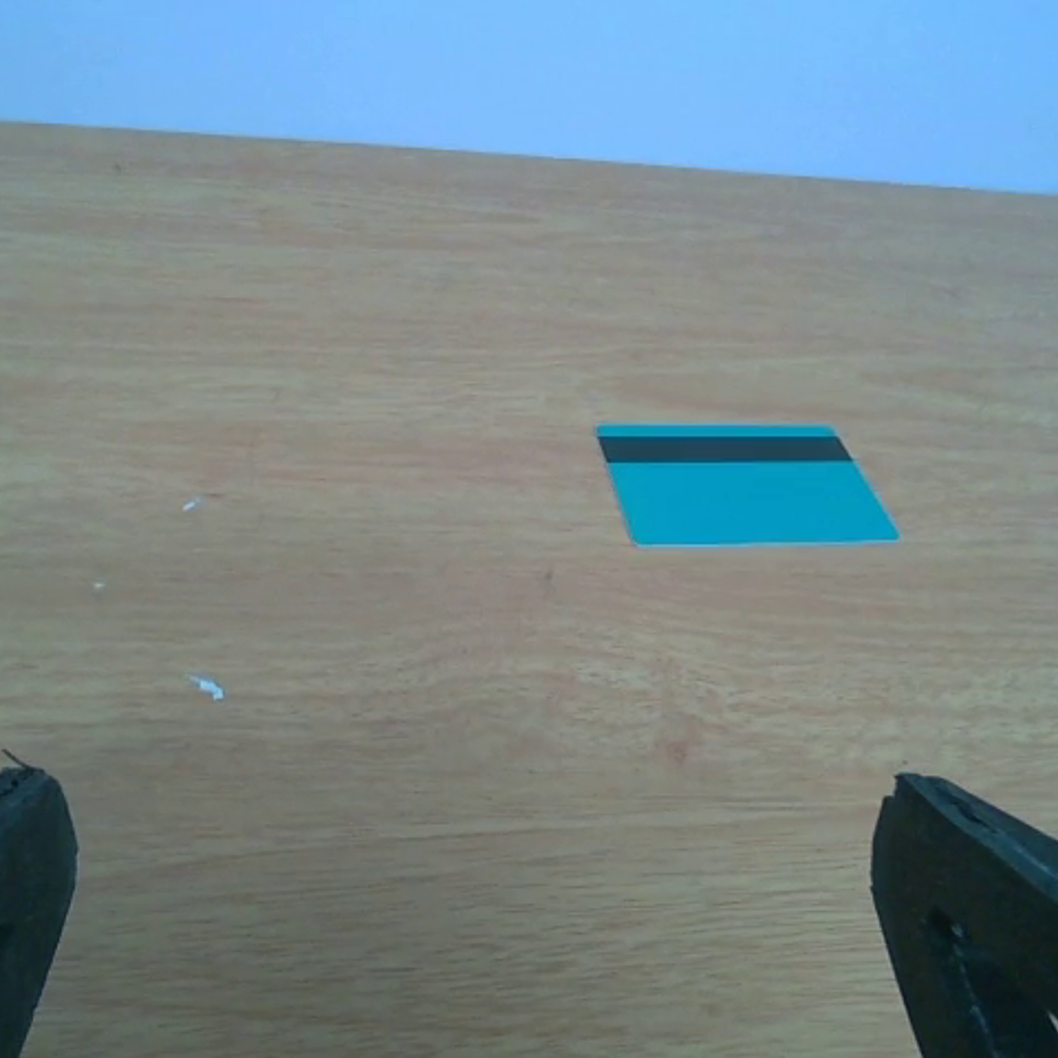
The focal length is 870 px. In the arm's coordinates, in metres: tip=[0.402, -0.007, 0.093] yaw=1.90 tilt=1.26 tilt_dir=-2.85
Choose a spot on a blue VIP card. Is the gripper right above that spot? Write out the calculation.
Blue VIP card: at (693, 486)
Spot straight below the gripper: (420, 1052)
Error right in the image ≈ 0.076 m
Error up in the image ≈ 0.159 m
Image right, in the arm's axes = (cos(yaw), sin(yaw)) = (cos(1.90), sin(1.90)) = (-0.323, 0.946)
Image up, in the arm's axes = (-sin(yaw), cos(yaw)) = (-0.946, -0.323)
Move = error right × image right + error up × image up = 0.076 × (-0.323, 0.946) + 0.159 × (-0.946, -0.323) = (-0.175, 0.021) m
Goal = tip + move = (0.402, -0.007) + (-0.175, 0.021) = (0.227, 0.014) m
Distance to move = √((-0.175)² + 0.021²) = 0.176 m
Lined up (within 0.02 m)? 0.176 ≥ 0.02, so no
